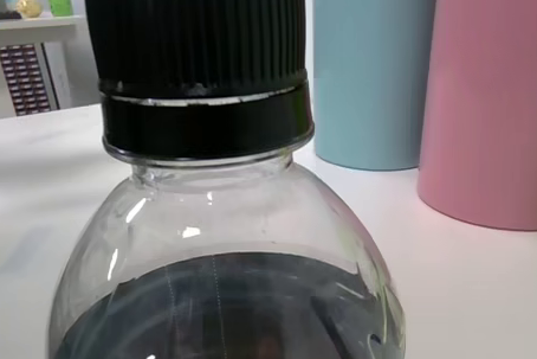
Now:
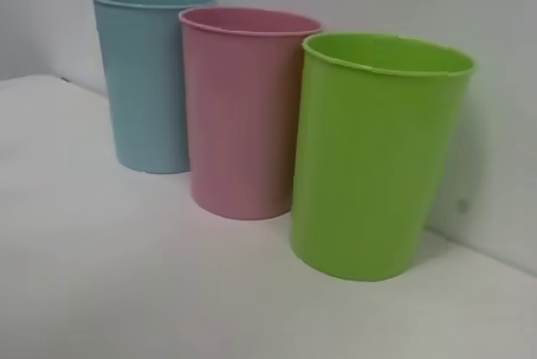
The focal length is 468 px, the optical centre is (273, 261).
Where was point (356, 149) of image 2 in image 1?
out of view
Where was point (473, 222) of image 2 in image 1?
out of view
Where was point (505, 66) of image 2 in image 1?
out of view
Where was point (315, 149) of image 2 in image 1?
out of view
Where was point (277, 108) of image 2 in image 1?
out of view
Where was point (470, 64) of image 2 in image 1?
out of view
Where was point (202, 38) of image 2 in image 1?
out of view
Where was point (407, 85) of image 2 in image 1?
out of view
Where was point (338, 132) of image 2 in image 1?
out of view
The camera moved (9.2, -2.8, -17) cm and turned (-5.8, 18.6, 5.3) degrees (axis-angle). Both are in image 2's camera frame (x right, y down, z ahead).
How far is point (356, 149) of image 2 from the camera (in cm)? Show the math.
Same point in image 1: out of view, so can't triangulate
Depth by eye ≈ 43.3 cm
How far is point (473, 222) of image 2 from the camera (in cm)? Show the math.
Same point in image 1: out of view, so can't triangulate
Depth by eye ≈ 57.6 cm
